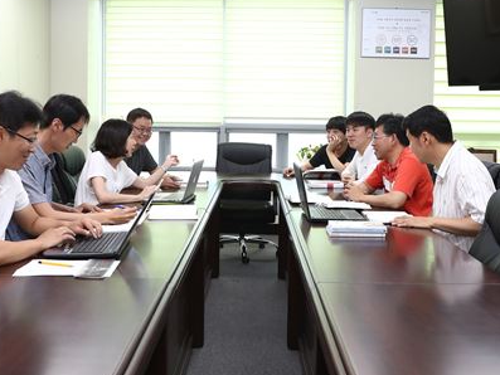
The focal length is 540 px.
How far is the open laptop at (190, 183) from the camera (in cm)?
327.5
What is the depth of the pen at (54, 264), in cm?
170.9
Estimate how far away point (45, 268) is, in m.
1.66
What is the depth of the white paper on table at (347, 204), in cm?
305.3
